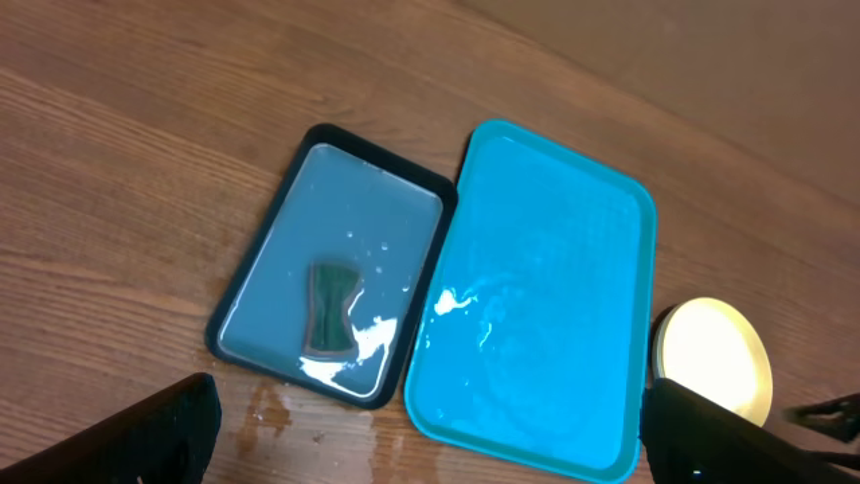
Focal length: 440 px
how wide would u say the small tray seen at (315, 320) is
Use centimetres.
19.0 centimetres
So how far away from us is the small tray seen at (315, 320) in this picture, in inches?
17.8 inches
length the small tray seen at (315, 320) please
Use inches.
10.8 inches
